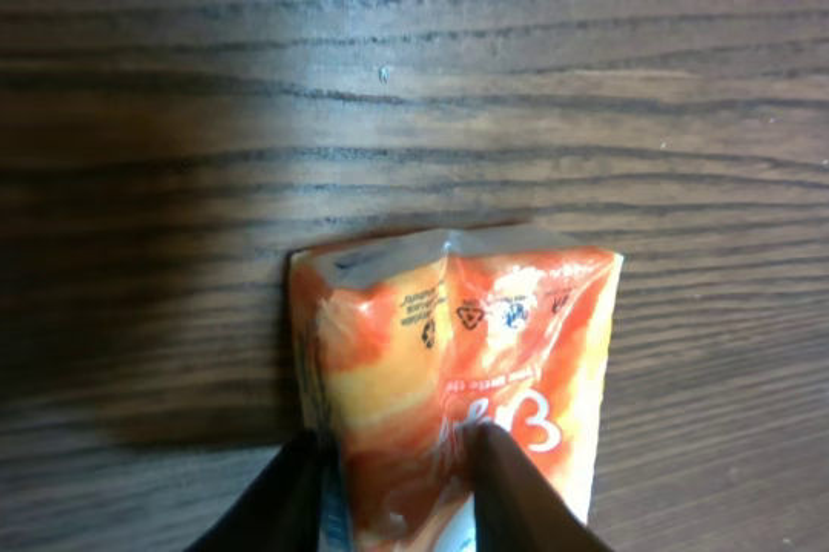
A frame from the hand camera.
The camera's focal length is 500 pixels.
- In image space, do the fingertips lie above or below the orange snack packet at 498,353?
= below
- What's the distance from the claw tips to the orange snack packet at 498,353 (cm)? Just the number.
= 3.2
